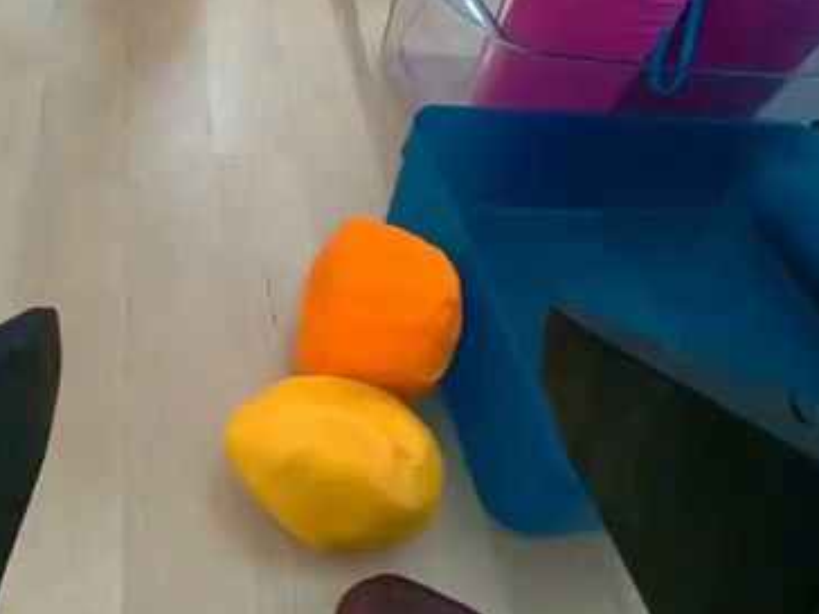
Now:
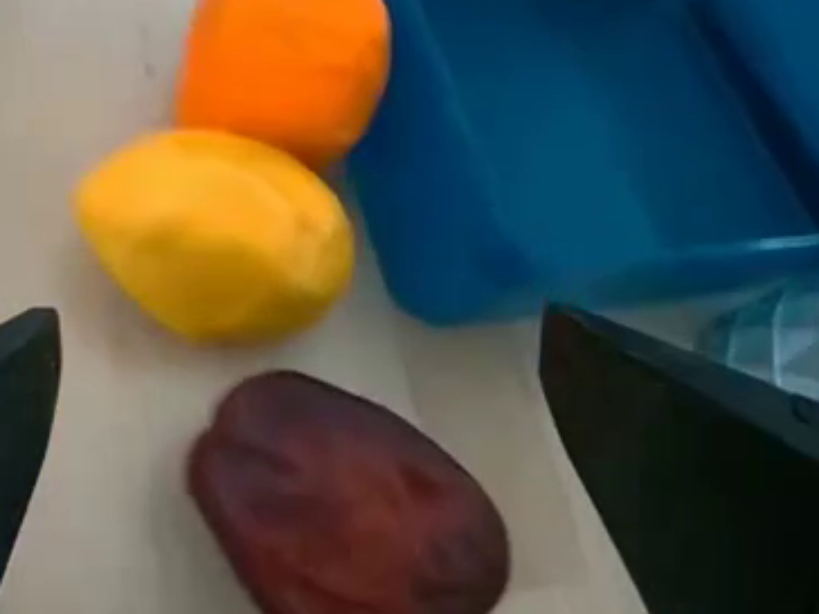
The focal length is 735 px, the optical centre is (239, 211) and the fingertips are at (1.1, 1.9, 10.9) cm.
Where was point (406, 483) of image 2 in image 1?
out of view
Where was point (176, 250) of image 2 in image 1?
[301, 473]
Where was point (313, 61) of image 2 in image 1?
[399, 322]
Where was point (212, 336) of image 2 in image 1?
[333, 546]
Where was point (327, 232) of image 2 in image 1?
[419, 458]
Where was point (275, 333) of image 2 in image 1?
[384, 544]
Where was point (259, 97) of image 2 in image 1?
[359, 351]
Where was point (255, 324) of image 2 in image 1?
[367, 537]
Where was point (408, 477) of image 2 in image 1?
out of view
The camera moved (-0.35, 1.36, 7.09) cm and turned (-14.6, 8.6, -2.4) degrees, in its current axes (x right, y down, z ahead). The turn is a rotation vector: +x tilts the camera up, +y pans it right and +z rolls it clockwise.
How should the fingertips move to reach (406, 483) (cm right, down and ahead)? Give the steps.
Same point in image 1: out of view, so can't triangulate
Depth ≈ 16.7 cm
Right of the camera = (x − centre x) × depth / focal length = (406 − 239) × 16.7 / 735 = 3.8 cm
Down from the camera = (y − centre y) × depth / focal length = (483 − 211) × 16.7 / 735 = 6.2 cm
Offset = (right, down, depth) − fingertips = (3.8, 6.2, 16.7) − (1.1, 1.9, 10.9) = (2.7, 4.3, 5.8) cm
Between the fingers? no
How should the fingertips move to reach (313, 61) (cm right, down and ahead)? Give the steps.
Same point in image 1: (399, 322)
Lens distortion: small
Corrected for the turn = (399, 322) rotated by (14.6, -8.6, 2.4) degrees = (284, 137)
Disparity in y = 137 − 61 = 76 px
Pixels from centre = 137 − 211 = -74 px
Depth = (focal length × move down − pixels from centre × move ahead) / disparity = (735 × 1.36 − (-74) × 7.09) / 76 = (999.6 − (-524.66)) / 76 = 1524.26 / 76 = 20.1 cm
Right of the camera = (x − centre x) × depth / focal length = (313 − 239) × 20.1 / 735 = 2.0 cm
Down from the camera = (y − centre y) × depth / focal length = (61 − 211) × 20.1 / 735 = -4.1 cm
Offset = (right, down, depth) − fingertips = (2.0, -4.1, 20.1) − (1.1, 1.9, 10.9) = (0.9, -6.0, 9.2) cm
Between the fingers? no
